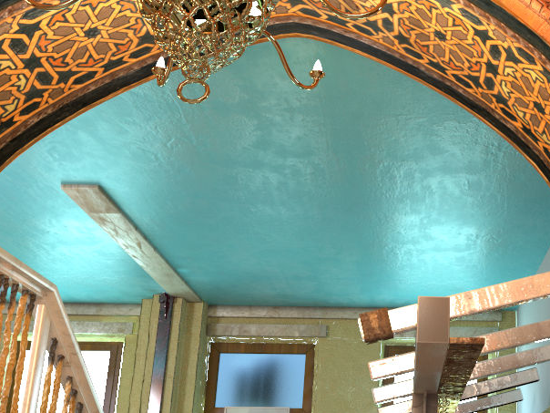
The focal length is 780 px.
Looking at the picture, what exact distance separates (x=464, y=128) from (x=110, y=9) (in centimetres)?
282

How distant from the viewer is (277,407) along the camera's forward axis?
10.9 metres

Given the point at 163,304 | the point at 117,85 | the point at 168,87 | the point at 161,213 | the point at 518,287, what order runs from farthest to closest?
the point at 163,304 > the point at 161,213 > the point at 168,87 > the point at 117,85 > the point at 518,287

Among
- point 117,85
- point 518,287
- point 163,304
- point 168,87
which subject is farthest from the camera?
point 163,304

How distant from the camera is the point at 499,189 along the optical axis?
23.3 feet

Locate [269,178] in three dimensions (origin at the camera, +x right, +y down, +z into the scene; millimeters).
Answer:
(-45, -249, 7351)

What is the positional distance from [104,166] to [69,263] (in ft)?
10.1

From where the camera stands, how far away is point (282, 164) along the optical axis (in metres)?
7.06

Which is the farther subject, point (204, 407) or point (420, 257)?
point (204, 407)

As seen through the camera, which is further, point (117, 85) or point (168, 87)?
point (168, 87)

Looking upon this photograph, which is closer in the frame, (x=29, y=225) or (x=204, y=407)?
(x=29, y=225)

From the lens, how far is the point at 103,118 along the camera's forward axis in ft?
21.7

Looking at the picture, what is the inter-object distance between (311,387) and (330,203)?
4.14 metres

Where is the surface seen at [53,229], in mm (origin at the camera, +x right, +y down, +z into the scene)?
(-2327, 283, 9061)

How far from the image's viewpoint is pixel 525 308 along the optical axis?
9.92m

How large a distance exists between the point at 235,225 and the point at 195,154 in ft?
5.35

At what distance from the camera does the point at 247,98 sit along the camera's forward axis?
6087 mm

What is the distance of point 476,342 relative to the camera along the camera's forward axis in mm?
3961

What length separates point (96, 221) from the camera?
8.61 metres

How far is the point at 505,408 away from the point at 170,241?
5.12m

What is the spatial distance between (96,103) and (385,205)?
334 centimetres

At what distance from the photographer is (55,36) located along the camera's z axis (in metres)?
4.60

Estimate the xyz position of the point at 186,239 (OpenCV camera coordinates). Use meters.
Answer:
(-0.96, 0.38, 9.03)
